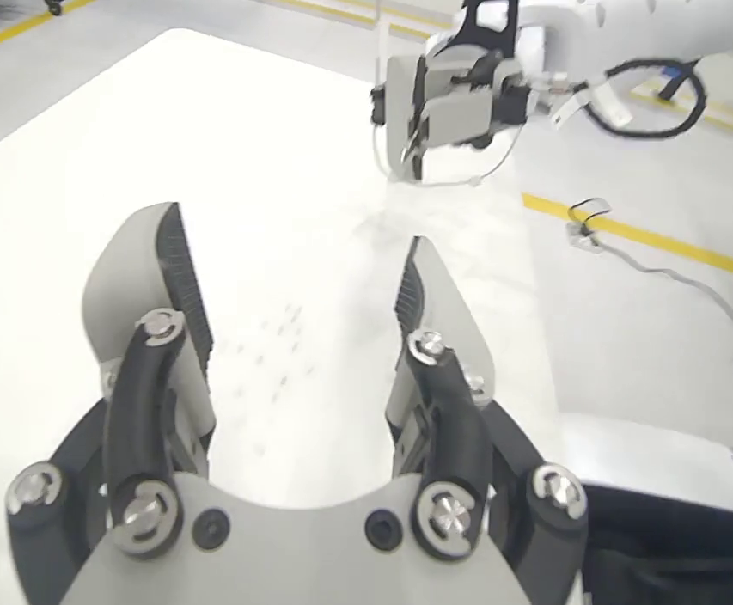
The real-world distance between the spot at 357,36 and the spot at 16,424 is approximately 2.81m.
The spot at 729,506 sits 0.73m from the camera.
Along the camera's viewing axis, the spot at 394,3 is 2.54m out.
